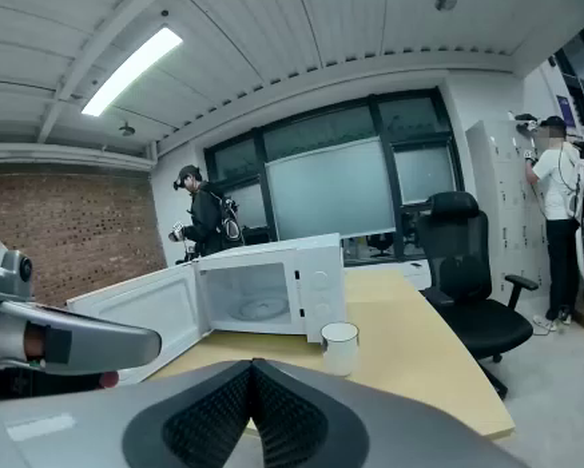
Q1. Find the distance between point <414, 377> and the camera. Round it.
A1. 31 cm

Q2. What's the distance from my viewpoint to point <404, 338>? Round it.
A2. 44 cm

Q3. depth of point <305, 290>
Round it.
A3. 46 cm

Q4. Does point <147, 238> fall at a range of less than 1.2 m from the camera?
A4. No

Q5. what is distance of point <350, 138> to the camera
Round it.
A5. 265 cm

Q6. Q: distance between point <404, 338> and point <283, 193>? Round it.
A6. 260 cm

